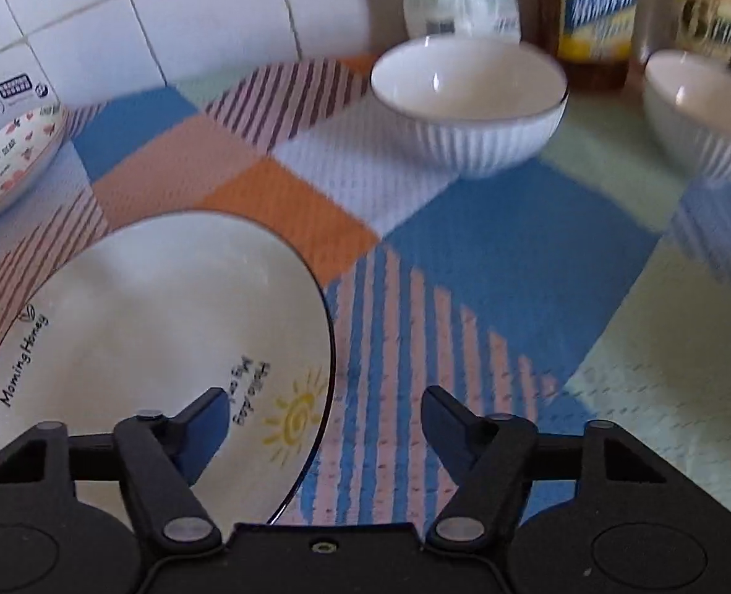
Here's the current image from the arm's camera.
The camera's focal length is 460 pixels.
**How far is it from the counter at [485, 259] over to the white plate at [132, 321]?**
19.5 cm

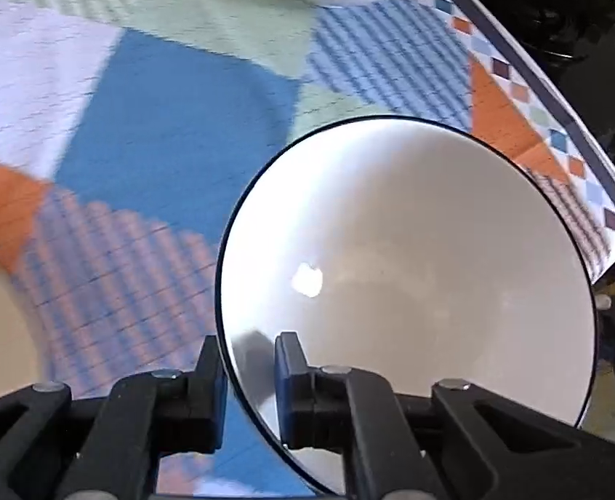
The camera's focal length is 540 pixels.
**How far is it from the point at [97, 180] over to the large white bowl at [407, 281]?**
18.7 cm

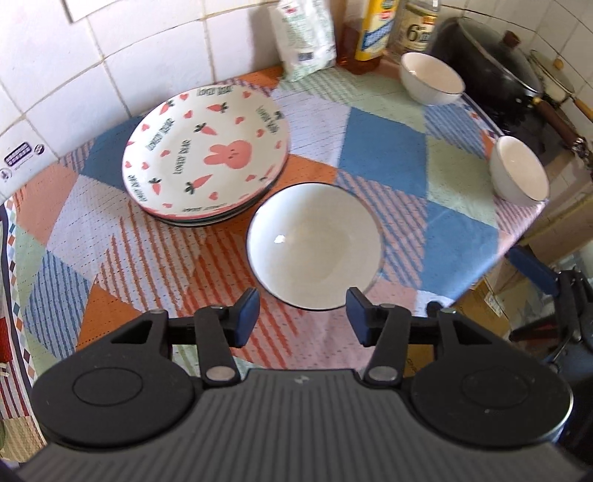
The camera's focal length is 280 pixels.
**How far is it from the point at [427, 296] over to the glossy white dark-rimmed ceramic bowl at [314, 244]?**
14.6 cm

